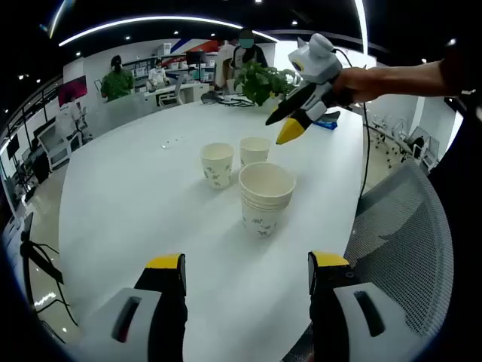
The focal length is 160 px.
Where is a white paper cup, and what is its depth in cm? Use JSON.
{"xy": [220, 176], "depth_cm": 32.6}
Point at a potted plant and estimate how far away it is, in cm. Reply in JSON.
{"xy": [265, 86], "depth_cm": 73.0}
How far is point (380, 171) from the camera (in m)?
1.863
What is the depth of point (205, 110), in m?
0.882
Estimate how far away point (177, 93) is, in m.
1.910
